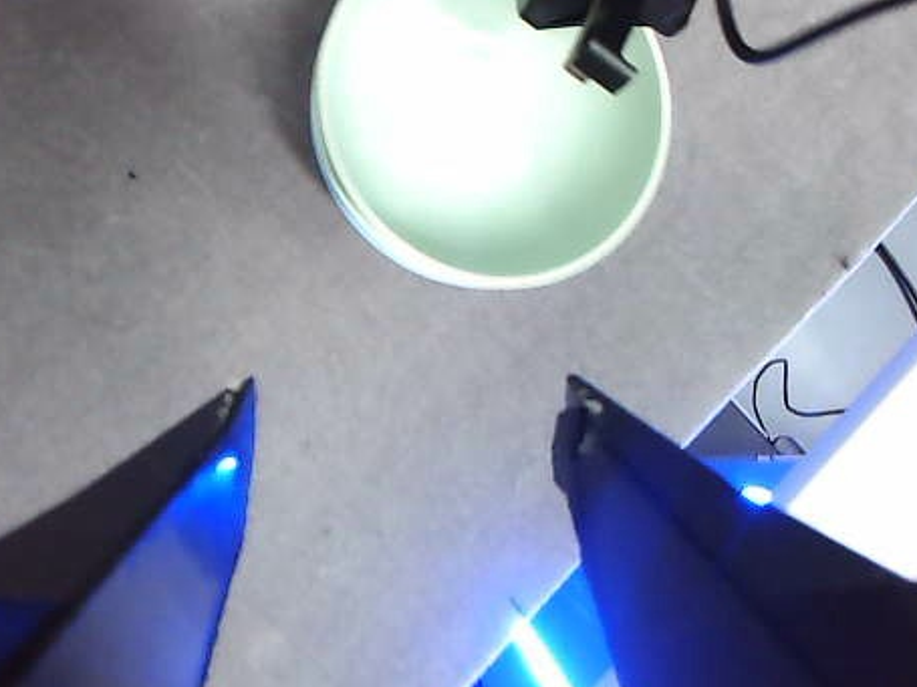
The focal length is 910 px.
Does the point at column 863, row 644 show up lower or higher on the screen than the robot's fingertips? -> lower
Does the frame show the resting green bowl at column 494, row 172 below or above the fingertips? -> above
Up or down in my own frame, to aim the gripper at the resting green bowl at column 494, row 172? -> down
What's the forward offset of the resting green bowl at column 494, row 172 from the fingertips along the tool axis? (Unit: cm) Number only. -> 28.2
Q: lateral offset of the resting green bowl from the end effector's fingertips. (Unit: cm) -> right: 3.9
